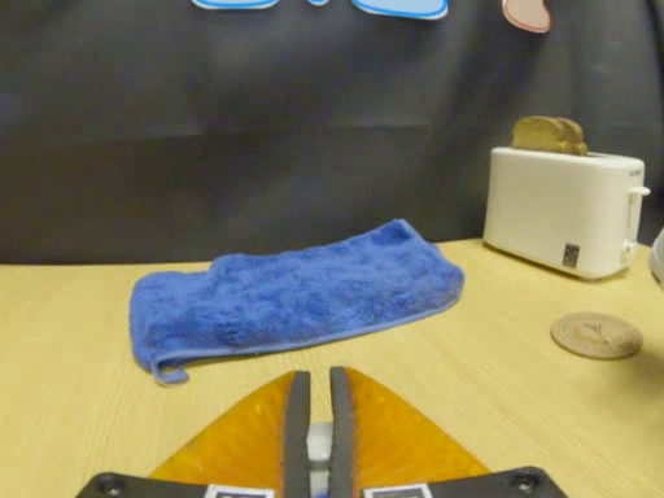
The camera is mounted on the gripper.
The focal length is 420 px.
> How far off is the round brown coaster near 598,336 from whoever took this picture?
[A] 20.4 centimeters
[B] 32.9 centimeters
B
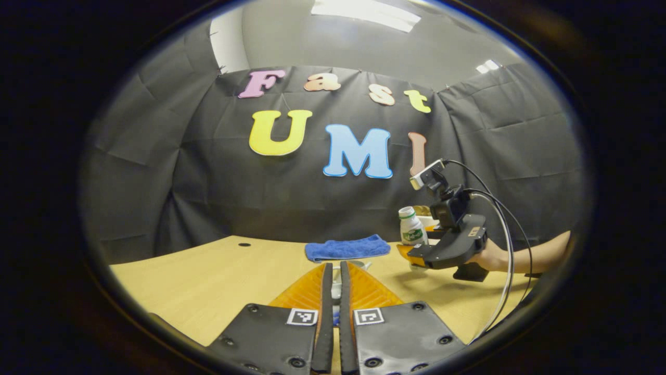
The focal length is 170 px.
> How far off is point 309,96 from whoever took this picture?
[A] 40.6 centimeters
[B] 88.0 centimeters
B
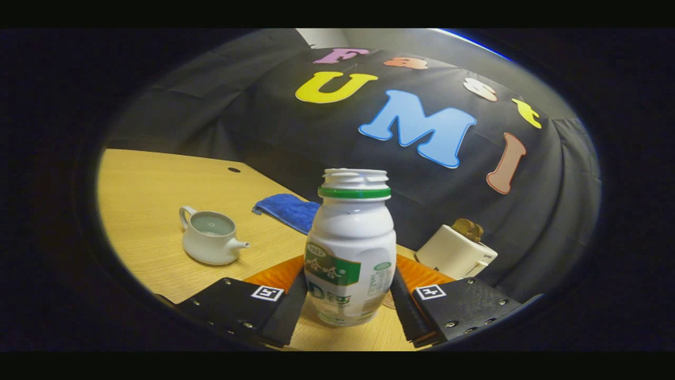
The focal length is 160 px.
> How far off is point 471,202 from whoever took this picture?
[A] 41.7 centimeters
[B] 25.1 centimeters
A
